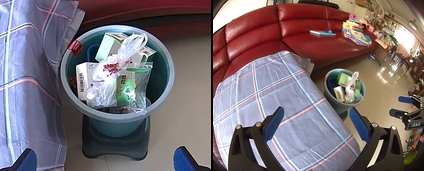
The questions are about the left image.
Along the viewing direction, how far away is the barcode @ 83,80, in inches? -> 13.5 inches
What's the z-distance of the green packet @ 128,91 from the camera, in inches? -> 12.5 inches
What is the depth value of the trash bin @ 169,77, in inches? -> 13.7 inches
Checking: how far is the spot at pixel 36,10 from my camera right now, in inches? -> 17.6 inches
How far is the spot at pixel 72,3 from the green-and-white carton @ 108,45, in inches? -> 11.0 inches
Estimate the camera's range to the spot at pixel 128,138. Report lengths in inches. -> 22.9 inches
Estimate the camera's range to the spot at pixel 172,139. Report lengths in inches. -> 27.7 inches
